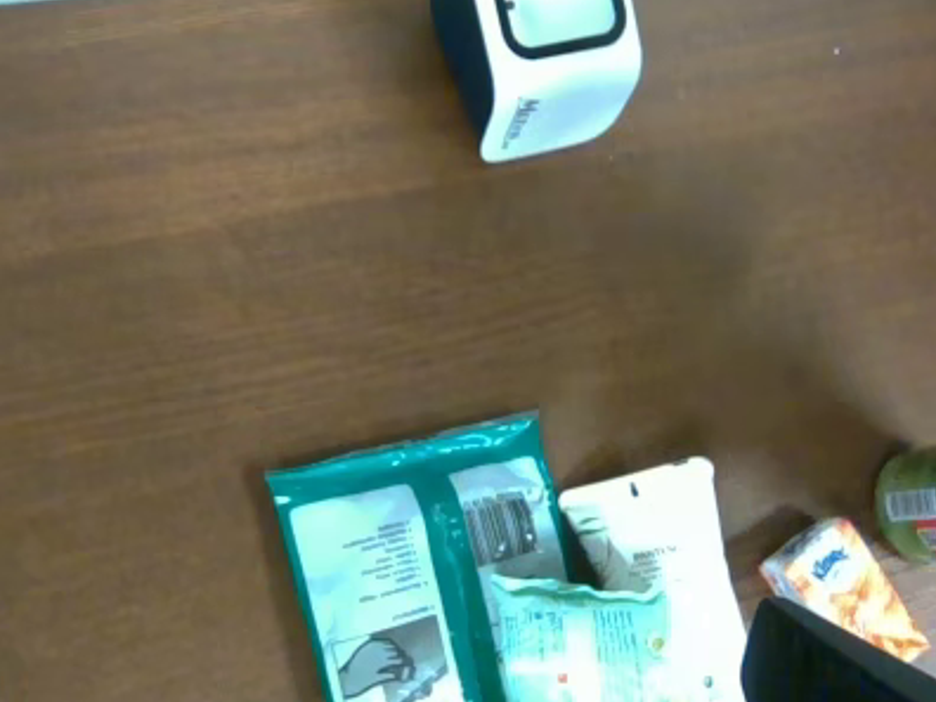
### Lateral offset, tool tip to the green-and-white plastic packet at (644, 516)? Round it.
Just about 13 cm right.

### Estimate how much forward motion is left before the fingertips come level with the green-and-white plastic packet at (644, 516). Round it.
Looks like 24 cm.

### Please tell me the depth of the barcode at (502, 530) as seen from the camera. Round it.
37 cm.

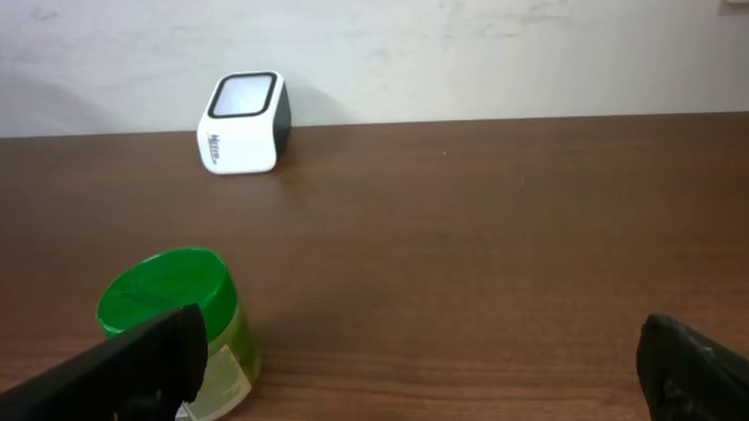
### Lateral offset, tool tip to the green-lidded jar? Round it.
Just about 13 cm left.

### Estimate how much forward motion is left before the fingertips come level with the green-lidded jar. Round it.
Looks like 12 cm.

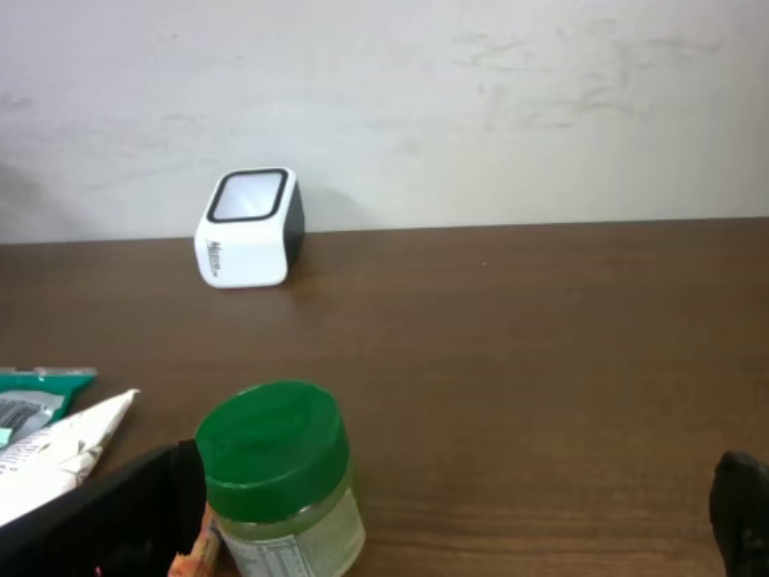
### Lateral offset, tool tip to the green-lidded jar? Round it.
Just about 7 cm left.

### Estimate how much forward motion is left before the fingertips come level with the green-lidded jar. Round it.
Looks like 10 cm.

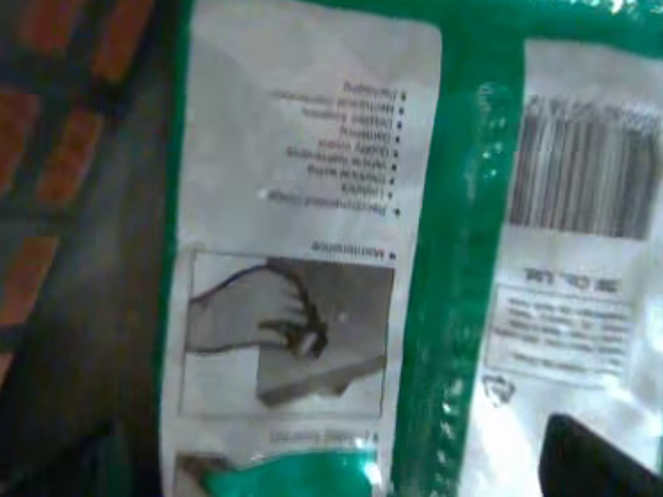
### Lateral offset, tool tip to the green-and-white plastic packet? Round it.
Just about 3 cm right.

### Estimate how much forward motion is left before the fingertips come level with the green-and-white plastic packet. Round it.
Looks like 7 cm.

